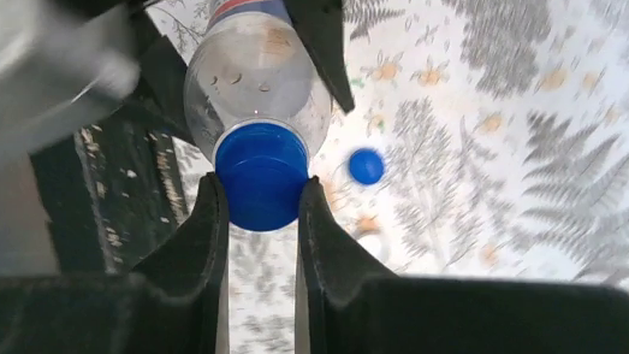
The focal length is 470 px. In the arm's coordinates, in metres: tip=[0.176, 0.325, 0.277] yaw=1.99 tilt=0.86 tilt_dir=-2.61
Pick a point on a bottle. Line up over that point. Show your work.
Bottle: at (257, 100)
Where the gripper would land: (315, 146)
Gap right in the image ≈ -0.007 m
Gap up in the image ≈ 0.029 m
Image right, in the arm's axes = (cos(yaw), sin(yaw)) = (cos(1.99), sin(1.99)) = (-0.407, 0.913)
Image up, in the arm's axes = (-sin(yaw), cos(yaw)) = (-0.913, -0.407)
Move = gap right × image right + gap up × image up = -0.007 × (-0.407, 0.913) + 0.029 × (-0.913, -0.407) = (-0.024, -0.018) m
Target = tip + move = (0.176, 0.325) + (-0.024, -0.018) = (0.152, 0.307) m
Length of the move = √((-0.024)² + (-0.018)²) = 0.030 m
Lined up before moving (within 0.02 m)? 0.030 ≥ 0.02, so no
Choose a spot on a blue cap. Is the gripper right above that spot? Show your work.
Blue cap: at (261, 160)
Where the gripper would land: (315, 146)
Gap right in the image ≈ -0.001 m
Gap up in the image ≈ 0.010 m (measured in the arm's xy plane; from this camera angle, the point appears below the landing spot)
Image right, in the arm's axes = (cos(yaw), sin(yaw)) = (cos(1.99), sin(1.99)) = (-0.407, 0.913)
Image up, in the arm's axes = (-sin(yaw), cos(yaw)) = (-0.913, -0.407)
Move = gap right × image right + gap up × image up = -0.001 × (-0.407, 0.913) + 0.010 × (-0.913, -0.407) = (-0.009, -0.005) m
Target = tip + move = (0.176, 0.325) + (-0.009, -0.005) = (0.167, 0.320) m
Length of the move = √((-0.009)² + (-0.005)²) = 0.010 m
Lined up (within 0.02 m)? 0.010 < 0.02, so yes
